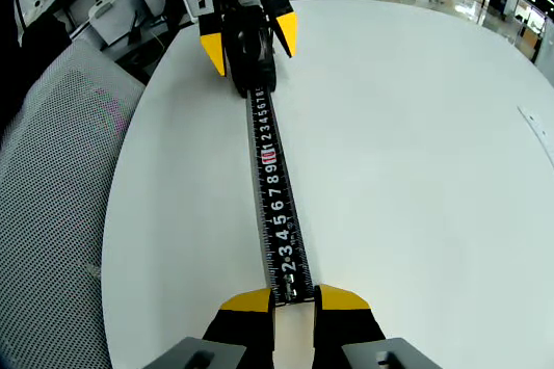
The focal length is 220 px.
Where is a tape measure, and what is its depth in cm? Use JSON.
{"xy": [283, 244], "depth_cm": 12.4}
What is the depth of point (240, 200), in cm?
15.6
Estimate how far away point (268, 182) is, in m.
0.151
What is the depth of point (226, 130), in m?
0.189
